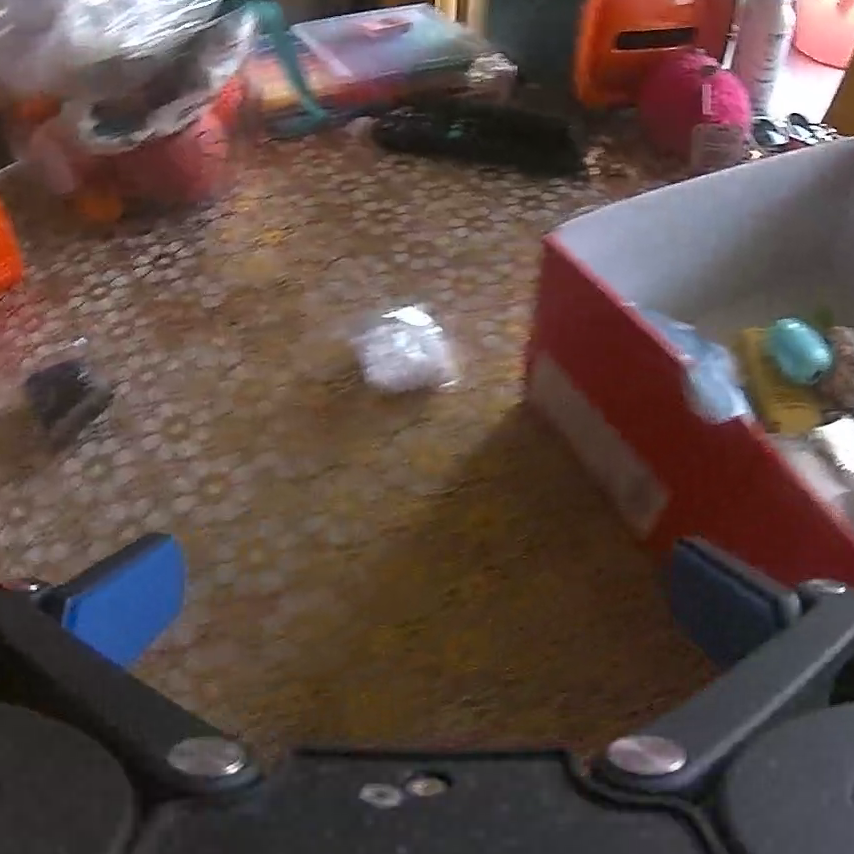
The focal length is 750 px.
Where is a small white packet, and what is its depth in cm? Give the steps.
Position in the image: (401, 352)
Edges: (358, 363), (450, 341)
Size in pixels = sqrt((450 - 358)**2 + (363 - 341)**2) = 95 px
Real size ~ 5.1 cm
Distance = focal length * real size / size in pixels = 750 * 5.1 / 95 = 40.3 cm
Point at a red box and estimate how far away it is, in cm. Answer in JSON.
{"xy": [631, 407], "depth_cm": 30.9}
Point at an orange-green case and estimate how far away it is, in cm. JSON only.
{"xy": [646, 37], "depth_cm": 56.8}
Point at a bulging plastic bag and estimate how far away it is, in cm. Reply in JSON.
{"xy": [116, 17], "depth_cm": 36.5}
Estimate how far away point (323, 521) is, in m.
0.346
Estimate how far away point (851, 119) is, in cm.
87.8
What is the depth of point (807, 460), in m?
0.322
